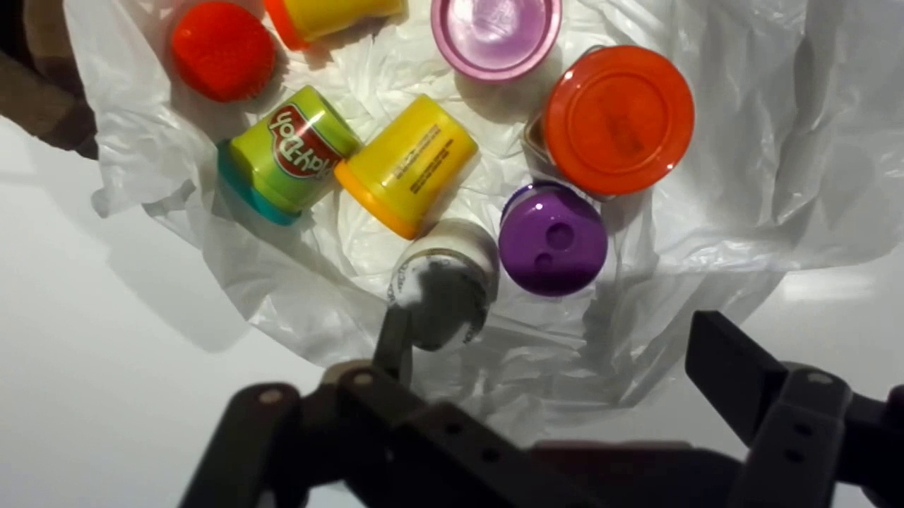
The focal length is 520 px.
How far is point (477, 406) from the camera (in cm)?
25.2
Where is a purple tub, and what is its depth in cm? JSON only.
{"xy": [552, 243], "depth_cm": 21.7}
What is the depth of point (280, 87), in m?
0.268
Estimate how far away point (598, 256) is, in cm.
21.7
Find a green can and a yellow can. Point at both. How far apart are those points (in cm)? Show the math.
Green can: pixel (289, 152), depth ≈ 23.7 cm
Yellow can: pixel (414, 161), depth ≈ 23.1 cm
Offset across the image ≈ 5.8 cm
Depth offset = 23.7 - 23.1 = 0.6 cm
Straight-line distance = sqrt(offset across the image^2 + depth offset^2) = sqrt(5.8^2 + 0.6^2) = 5.8 cm
